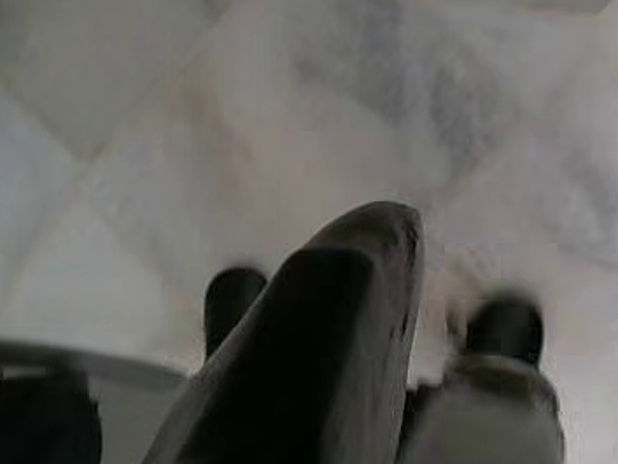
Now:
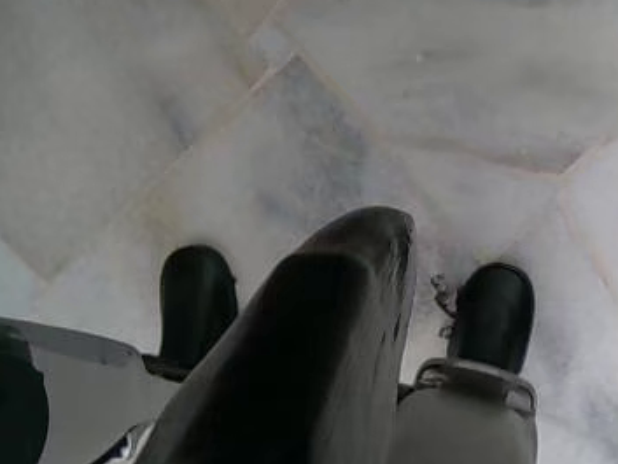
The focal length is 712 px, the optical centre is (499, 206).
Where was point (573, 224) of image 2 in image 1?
[614, 65]
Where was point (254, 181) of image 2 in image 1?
[290, 45]
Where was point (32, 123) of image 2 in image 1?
[64, 5]
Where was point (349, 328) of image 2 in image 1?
on the gripper
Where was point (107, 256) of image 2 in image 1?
[147, 133]
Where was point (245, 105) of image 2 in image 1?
out of view
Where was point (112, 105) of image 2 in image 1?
out of view
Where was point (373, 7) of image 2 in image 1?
out of view
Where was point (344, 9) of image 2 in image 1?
out of view
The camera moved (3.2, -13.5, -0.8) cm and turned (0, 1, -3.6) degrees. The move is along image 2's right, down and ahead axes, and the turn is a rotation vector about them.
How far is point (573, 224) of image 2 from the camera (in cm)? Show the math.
Match in image 1: (614, 65)
Lens distortion: small
With the camera's turn undone = (614, 65) rotated by (0, -1, 3.6) degrees = (610, 72)
Disparity in y = 72 − 224 = -152 px
Pixels from centre = 72 − 206 = -134 px
Depth = (focal length × move down − pixels from centre × move ahead) / disparity = (712 × (-13.5) − (-134) × (-0.8)) / (-152) = (-9612 − 107.2) / (-152) = -9719.2 / (-152) = 63.9 cm
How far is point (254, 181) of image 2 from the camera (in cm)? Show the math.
Match in image 1: (290, 45)
Lens distortion: small
With the camera's turn undone = (290, 45) rotated by (0, -1, 3.6) degrees = (287, 31)
Disparity in y = 31 − 181 = -150 px
Pixels from centre = 31 − 206 = -175 px
Depth = (focal length × move down − pixels from centre × move ahead) / disparity = (712 × (-13.5) − (-175) × (-0.8)) / (-150) = (-9612 − 140) / (-150) = -9752 / (-150) = 65.0 cm
